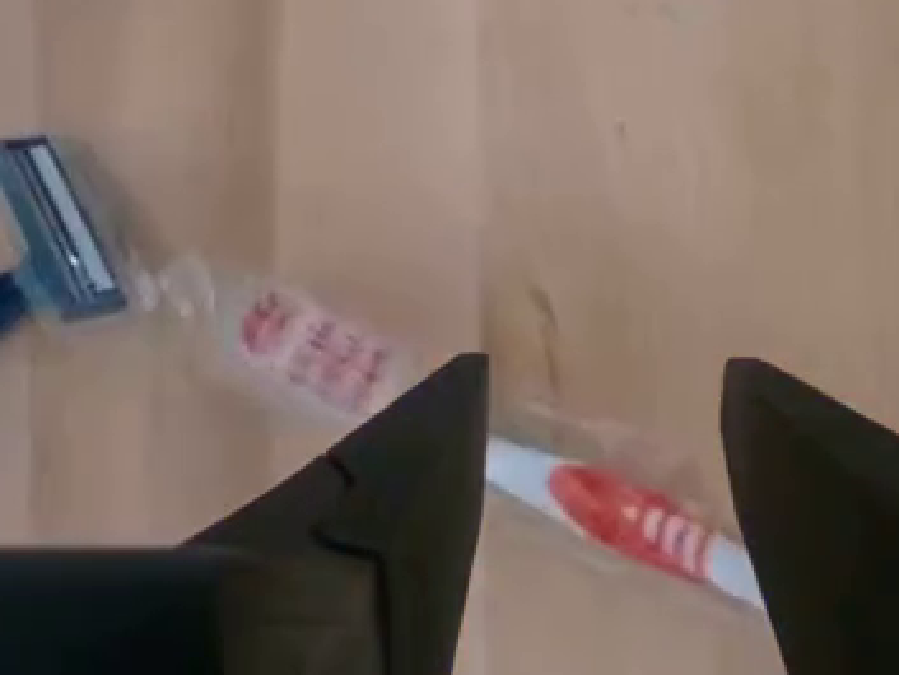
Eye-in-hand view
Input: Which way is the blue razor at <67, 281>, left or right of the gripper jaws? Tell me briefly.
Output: That's left.
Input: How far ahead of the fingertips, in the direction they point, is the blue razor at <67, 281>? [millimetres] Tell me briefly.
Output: It's 39 mm.
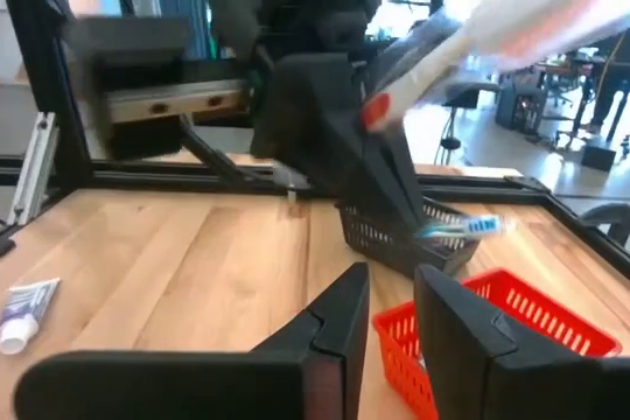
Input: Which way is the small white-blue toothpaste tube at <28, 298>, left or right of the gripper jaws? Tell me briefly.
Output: That's left.
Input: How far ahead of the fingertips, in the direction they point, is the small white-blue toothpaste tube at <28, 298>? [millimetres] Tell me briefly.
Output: It's 178 mm.
